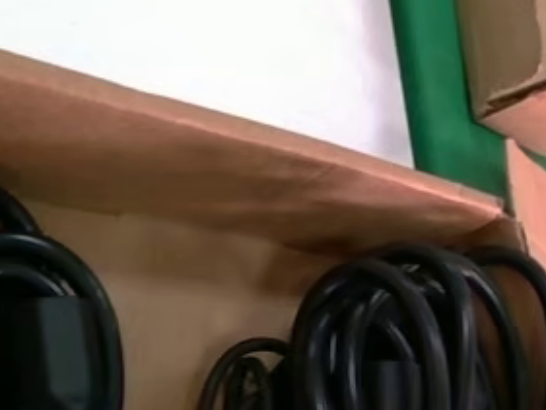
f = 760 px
**distance from camera to the point at (273,218)?**
~0.227 metres

**Which object, the point at (125,333) or the point at (300,76), has more distance to the camera?**
the point at (300,76)

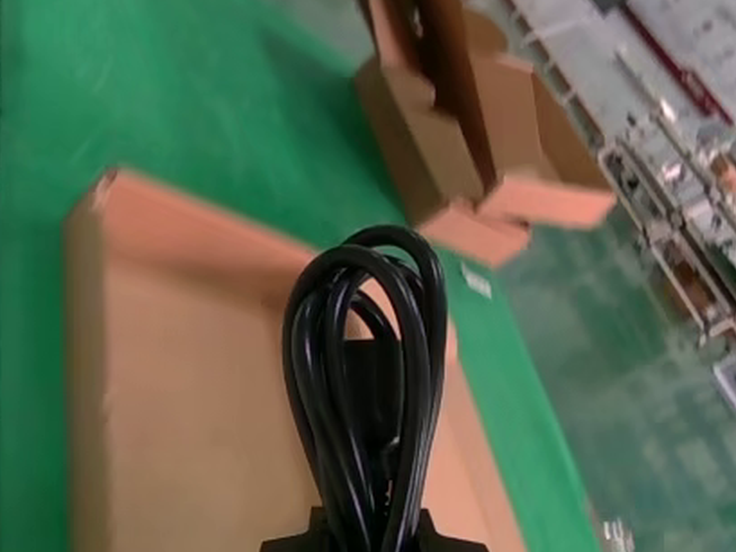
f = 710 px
**distance from camera to the point at (596,2)?**
~5.376 metres

**Which object, the point at (612,92) or the point at (623,479), has more distance to the camera?**
the point at (612,92)

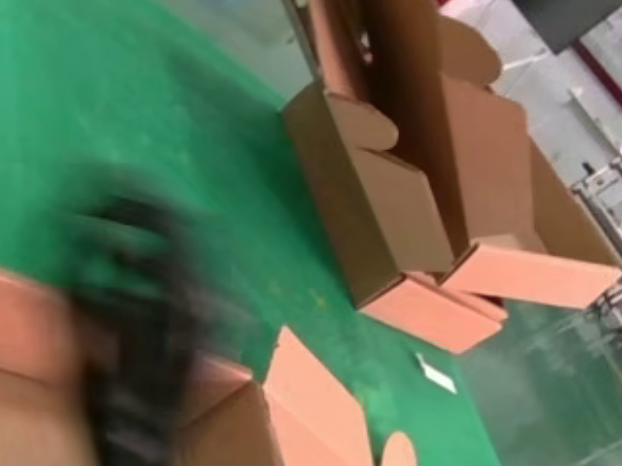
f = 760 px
**distance from camera to the point at (238,179)?**
~0.602 metres

**Which object, the point at (484,373) or the point at (228,373), has more distance to the camera?**
the point at (484,373)

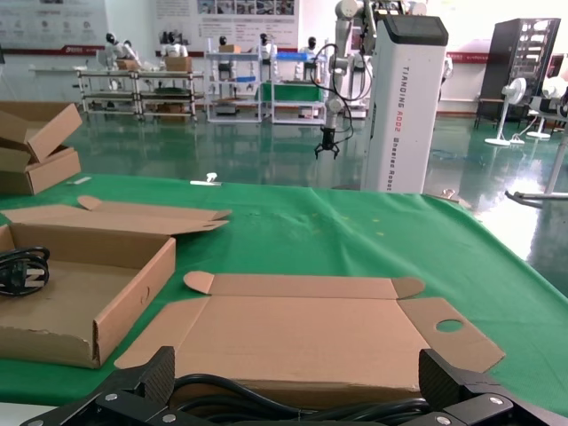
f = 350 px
**distance from camera to the point at (345,150)?**
~3.433 metres

**Which object, the point at (86,356) or the point at (530,187), has more distance to the camera?**
the point at (530,187)

